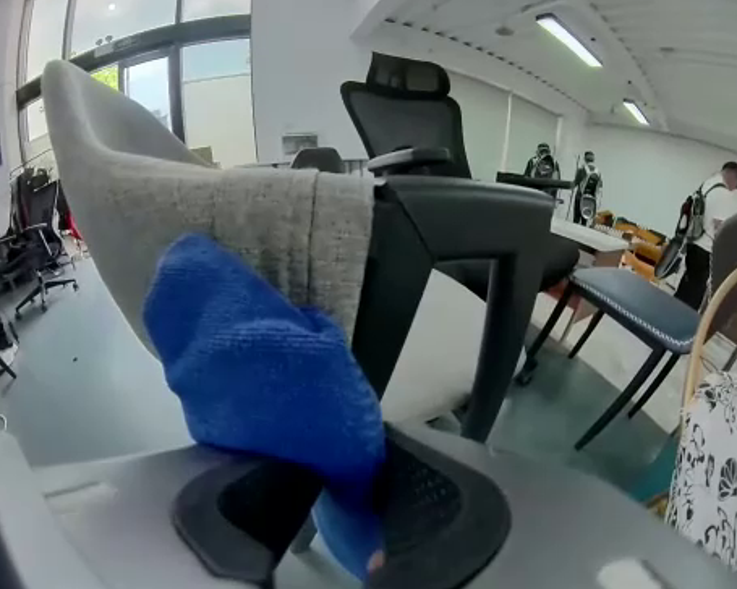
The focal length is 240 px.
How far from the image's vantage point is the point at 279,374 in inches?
2.50

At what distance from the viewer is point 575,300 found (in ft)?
3.096

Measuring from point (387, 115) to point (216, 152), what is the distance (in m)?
2.744

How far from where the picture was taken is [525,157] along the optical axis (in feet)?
11.964

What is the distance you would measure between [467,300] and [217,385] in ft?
1.224

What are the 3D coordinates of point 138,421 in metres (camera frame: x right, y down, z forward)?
(-0.867, 0.480, 0.637)

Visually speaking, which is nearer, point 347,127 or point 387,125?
point 387,125

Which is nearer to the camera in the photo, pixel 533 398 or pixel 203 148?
pixel 533 398

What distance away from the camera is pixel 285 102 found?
230.1 cm

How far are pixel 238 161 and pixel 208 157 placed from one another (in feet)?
2.400

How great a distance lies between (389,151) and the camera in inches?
30.37

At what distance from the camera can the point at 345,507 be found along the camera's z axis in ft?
0.272

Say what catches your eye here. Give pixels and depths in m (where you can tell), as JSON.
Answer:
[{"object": "grey fabric", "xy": [216, 219]}, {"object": "black office chair", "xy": [410, 96], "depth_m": 0.796}, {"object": "blue cloth", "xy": [256, 361], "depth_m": 0.063}]

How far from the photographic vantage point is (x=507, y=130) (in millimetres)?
3346

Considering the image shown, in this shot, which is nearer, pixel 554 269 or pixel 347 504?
pixel 347 504

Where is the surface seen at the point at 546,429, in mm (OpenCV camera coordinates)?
(573, 420, 630)

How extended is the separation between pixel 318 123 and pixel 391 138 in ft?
7.759

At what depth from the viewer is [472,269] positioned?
0.493 m
